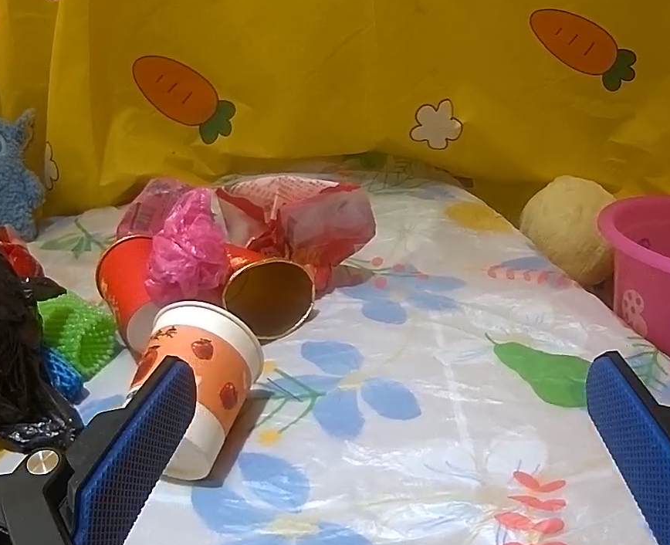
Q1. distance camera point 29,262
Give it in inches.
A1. 15.4

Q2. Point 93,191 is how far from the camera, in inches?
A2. 22.0

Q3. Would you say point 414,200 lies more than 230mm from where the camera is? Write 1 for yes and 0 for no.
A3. 1

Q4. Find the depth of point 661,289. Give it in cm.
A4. 27.2

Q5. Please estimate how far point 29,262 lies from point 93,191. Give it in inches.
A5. 7.6

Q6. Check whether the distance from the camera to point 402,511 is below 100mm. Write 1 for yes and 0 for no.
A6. 0

